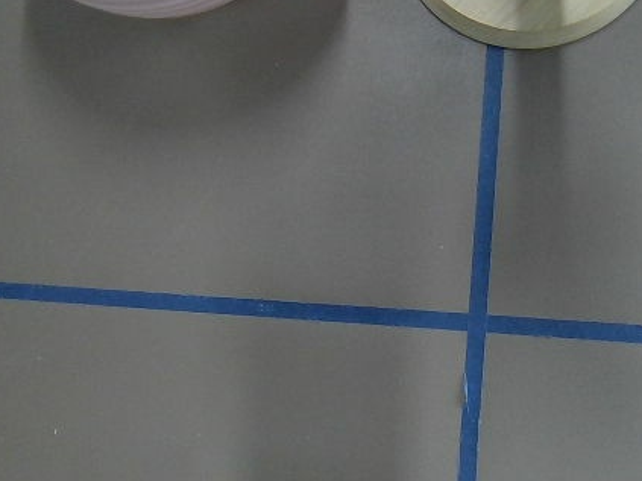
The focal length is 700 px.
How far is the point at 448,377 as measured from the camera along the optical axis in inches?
14.96

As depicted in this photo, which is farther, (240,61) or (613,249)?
(240,61)

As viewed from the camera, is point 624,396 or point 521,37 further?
point 521,37

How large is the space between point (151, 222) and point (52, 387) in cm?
11.4

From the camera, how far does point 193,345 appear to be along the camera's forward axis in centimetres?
41.1

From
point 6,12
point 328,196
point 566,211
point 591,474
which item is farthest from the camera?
point 6,12

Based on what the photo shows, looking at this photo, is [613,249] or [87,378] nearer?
[613,249]

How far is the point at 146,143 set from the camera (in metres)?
0.435

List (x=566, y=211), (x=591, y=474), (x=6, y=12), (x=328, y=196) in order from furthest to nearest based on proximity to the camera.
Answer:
(x=6, y=12) > (x=328, y=196) > (x=566, y=211) > (x=591, y=474)

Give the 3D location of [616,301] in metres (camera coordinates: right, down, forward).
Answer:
(0.160, 0.033, 0.369)

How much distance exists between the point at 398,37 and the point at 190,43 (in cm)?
12.6

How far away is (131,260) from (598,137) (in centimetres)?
27.8

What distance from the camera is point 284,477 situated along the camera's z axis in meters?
0.389

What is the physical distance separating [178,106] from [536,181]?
21.6 centimetres

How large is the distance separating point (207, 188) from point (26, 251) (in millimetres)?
118

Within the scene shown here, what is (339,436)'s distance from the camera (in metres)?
0.386

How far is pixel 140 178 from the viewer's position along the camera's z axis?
433 millimetres

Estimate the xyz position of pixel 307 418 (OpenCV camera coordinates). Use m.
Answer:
(-0.008, 0.100, 0.392)

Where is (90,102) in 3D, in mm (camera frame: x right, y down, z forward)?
(-140, -84, 447)

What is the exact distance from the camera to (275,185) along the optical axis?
41.6cm

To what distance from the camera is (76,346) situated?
425 millimetres

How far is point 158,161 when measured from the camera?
1.418ft

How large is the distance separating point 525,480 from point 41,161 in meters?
0.341
